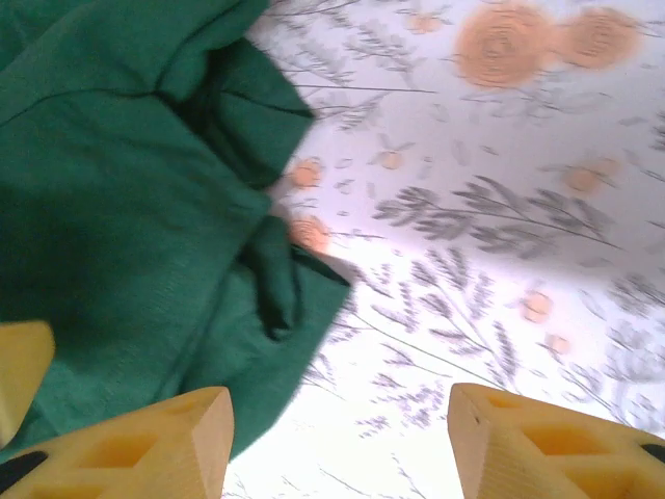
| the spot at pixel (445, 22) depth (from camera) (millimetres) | 212 |
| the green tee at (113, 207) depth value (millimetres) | 191 |
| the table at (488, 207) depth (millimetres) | 196 |
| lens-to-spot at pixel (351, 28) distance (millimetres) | 227 |
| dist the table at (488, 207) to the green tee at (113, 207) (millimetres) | 179 |
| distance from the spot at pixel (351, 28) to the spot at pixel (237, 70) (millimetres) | 71 |
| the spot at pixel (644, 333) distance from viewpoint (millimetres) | 171 |
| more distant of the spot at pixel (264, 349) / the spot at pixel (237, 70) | spot at pixel (237, 70) |
